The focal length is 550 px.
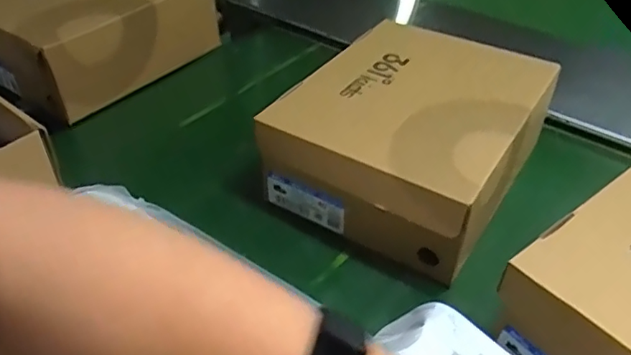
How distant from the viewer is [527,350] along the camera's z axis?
0.464 metres

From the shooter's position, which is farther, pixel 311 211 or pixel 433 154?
pixel 311 211

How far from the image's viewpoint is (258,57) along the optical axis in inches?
34.44

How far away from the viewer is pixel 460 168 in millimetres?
519

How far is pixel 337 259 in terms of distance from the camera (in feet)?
1.939

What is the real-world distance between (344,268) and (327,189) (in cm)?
8.5

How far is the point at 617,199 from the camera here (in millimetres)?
484

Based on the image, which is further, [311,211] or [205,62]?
[205,62]

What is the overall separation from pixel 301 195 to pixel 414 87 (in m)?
0.175

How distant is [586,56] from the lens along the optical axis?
0.911 meters

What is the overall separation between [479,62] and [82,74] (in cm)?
50.8

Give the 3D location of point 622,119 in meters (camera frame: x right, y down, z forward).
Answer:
(0.432, -0.082, 0.780)

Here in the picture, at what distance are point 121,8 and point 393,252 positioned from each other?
0.448 metres

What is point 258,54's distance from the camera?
876 mm

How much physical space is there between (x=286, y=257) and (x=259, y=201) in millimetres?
75

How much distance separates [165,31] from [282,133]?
0.308m

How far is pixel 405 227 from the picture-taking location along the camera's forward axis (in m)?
0.546

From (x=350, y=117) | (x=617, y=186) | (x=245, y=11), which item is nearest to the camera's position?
(x=617, y=186)

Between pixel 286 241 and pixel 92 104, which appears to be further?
pixel 92 104

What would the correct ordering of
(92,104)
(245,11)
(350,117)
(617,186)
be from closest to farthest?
(617,186)
(350,117)
(92,104)
(245,11)

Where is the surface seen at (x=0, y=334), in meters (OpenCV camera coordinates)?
(-0.117, 0.058, 0.204)

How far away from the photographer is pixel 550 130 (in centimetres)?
70.4

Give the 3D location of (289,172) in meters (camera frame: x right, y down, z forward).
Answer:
(-0.028, -0.005, 0.602)
